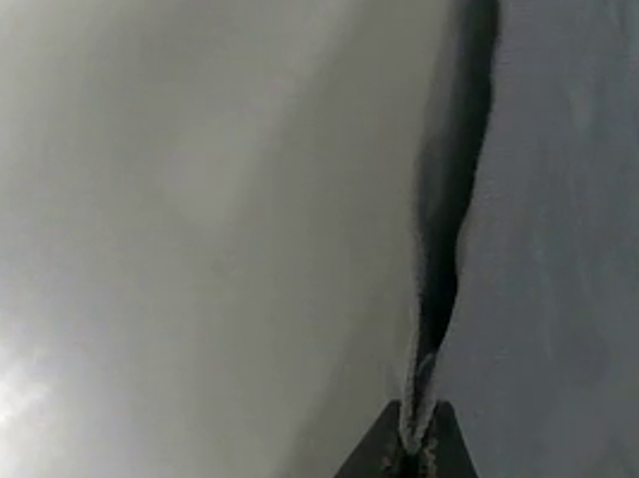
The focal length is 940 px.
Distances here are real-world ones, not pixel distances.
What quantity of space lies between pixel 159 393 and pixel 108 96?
91 millimetres

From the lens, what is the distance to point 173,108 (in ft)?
0.97

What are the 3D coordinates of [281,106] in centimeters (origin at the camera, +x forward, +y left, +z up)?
(30.4, 1.1, 4.1)

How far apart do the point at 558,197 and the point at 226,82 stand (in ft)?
0.37

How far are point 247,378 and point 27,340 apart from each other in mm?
66

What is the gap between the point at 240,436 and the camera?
1.008ft

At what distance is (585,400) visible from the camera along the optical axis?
320mm

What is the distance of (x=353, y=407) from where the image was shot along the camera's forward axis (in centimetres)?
31.4

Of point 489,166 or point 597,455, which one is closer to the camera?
point 489,166

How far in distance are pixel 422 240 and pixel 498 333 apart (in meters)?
0.04

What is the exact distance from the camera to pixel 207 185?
0.986 ft

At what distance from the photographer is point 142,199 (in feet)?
0.97

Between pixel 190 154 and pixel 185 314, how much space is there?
50 mm

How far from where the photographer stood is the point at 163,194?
0.979ft

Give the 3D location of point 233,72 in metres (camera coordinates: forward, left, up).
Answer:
(0.300, 0.025, 0.051)

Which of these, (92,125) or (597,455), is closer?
(92,125)

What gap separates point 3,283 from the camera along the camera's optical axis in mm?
291

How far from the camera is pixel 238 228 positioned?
0.30 meters

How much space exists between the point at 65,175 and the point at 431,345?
0.12m

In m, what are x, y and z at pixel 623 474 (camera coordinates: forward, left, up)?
(0.327, -0.110, -0.086)
